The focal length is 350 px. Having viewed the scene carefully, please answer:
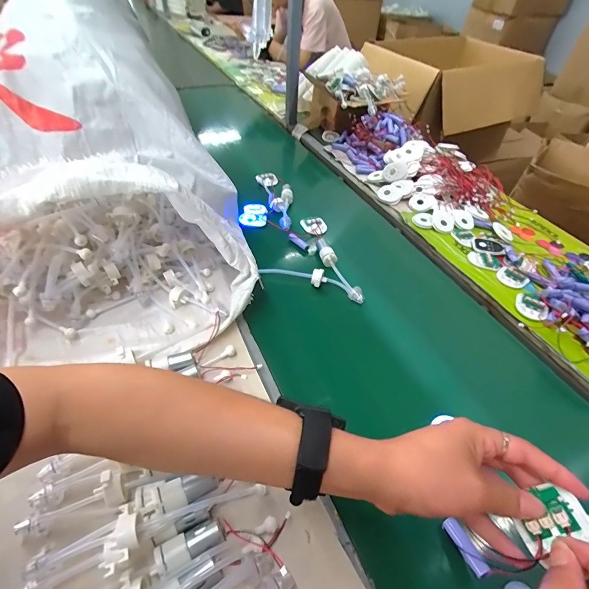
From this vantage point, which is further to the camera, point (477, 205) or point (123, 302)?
point (477, 205)

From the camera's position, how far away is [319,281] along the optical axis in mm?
593

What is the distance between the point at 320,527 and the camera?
338mm

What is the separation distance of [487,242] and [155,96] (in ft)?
2.278

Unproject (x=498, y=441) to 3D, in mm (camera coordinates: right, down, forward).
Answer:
(158, 114, 267)

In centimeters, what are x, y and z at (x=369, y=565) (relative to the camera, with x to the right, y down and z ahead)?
(7.4, 26.7, 34.0)

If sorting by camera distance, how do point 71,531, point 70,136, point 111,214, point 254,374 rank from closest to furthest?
point 71,531, point 254,374, point 111,214, point 70,136

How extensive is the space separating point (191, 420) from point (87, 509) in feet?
0.594

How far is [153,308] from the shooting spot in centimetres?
54.5

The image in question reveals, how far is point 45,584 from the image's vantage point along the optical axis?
0.291 metres

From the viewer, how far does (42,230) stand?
0.469 metres

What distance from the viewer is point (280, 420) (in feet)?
0.867

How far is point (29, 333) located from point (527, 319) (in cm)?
77.2

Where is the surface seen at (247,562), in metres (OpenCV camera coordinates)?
(-0.042, 0.239, 0.308)

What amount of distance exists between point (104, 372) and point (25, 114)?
1.947 ft

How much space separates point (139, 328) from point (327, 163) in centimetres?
76.3

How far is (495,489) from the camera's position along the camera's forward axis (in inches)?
9.86

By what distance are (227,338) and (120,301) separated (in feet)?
0.649

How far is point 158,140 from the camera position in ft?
2.122

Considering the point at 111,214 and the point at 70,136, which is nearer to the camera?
the point at 111,214

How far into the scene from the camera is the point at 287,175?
132.5cm

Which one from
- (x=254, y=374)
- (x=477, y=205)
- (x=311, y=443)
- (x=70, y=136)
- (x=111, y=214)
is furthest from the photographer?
(x=477, y=205)

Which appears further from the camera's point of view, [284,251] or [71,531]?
[284,251]
